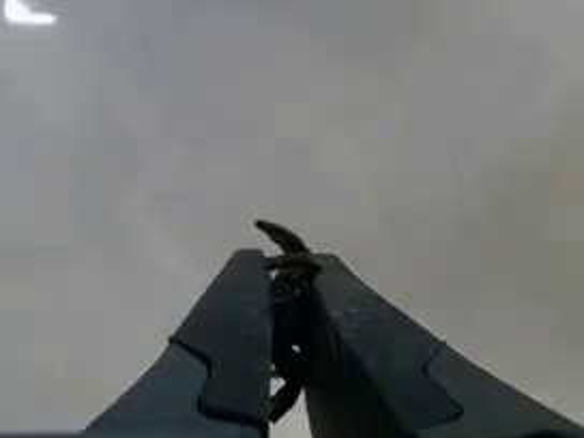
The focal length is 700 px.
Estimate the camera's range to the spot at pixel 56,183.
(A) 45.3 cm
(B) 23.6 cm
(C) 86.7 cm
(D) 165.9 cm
B
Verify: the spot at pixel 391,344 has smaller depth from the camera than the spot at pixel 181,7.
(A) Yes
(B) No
A
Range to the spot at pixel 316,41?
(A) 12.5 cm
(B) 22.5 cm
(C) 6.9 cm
B
